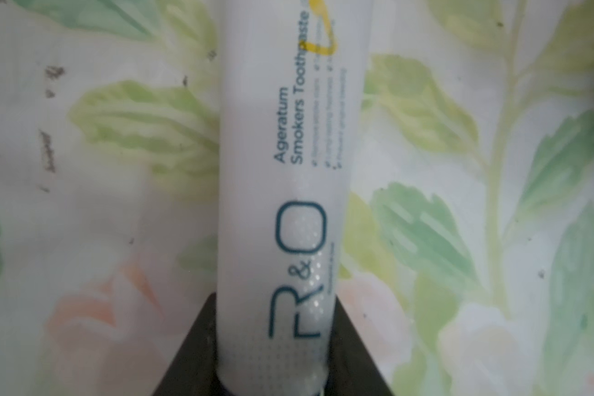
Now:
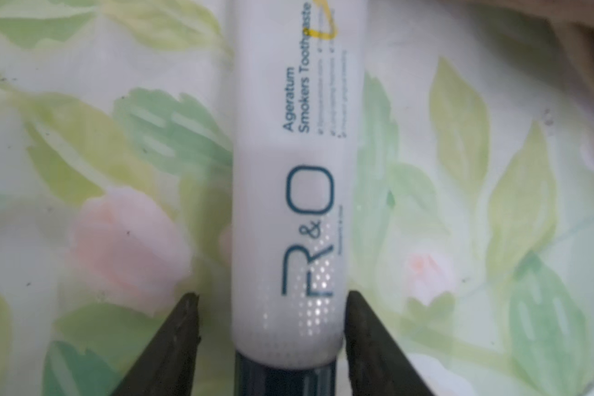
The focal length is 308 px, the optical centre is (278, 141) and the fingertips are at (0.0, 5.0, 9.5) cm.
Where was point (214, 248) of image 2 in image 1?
[433, 341]
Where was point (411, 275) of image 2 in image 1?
[584, 389]
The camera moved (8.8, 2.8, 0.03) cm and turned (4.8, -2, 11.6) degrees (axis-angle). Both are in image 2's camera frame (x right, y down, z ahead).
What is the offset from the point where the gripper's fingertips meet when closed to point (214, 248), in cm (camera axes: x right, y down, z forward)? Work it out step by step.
In image 1: (433, 341)
Lens distortion: small
With the camera's turn undone = (433, 341) rotated by (-4.8, 2, -11.6) degrees = (499, 344)
Shift in x = 499 - 214 = 285 px
Pixels from centre = 499 - 278 = 221 px
Depth = (focal length × move right - pixels from centre × move ahead) / shift = (308 × 8.8 - 221 × 0.03) / 285 = (2710.4 - 6.63) / 285 = 2703.77 / 285 = 9.5 cm
Right of the camera ≈ -2.0 cm
Down from the camera ≈ 3.1 cm
Offset = (right, down, depth) - fingertips = (-2.0, 3.1, 9.5) - (0.0, 5.0, 9.5) = (-2.0, -1.9, 0.0) cm
Between the fingers? maybe
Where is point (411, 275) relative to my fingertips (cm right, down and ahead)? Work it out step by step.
In image 1: (584, 389)
Lens distortion: small
With the camera's turn undone = (584, 389) rotated by (-4.8, 2, -11.6) degrees = (680, 368)
Shift in x = 680 - 411 = 269 px
Pixels from centre = 680 - 278 = 402 px
Depth = (focal length × move right - pixels from centre × move ahead) / shift = (308 × 8.8 - 402 × 0.03) / 269 = (2710.4 - 12.06) / 269 = 2698.34 / 269 = 10.0 cm
Right of the camera ≈ 4.3 cm
Down from the camera ≈ 4.1 cm
Offset = (right, down, depth) - fingertips = (4.3, 4.1, 10.0) - (0.0, 5.0, 9.5) = (4.3, -0.9, 0.5) cm
Between the fingers? maybe
